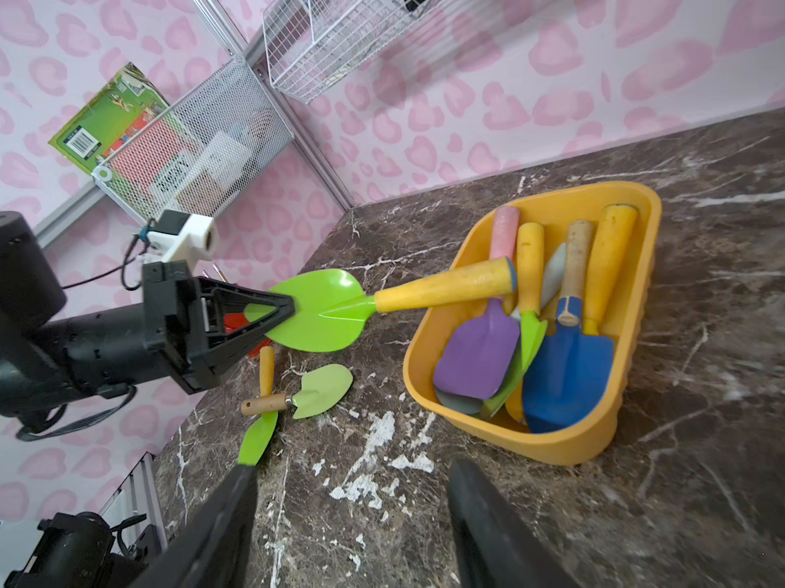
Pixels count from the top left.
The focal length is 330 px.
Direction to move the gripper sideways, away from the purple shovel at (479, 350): left.
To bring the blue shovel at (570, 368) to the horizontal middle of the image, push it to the left.
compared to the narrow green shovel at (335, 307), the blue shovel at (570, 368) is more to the right in this shot.
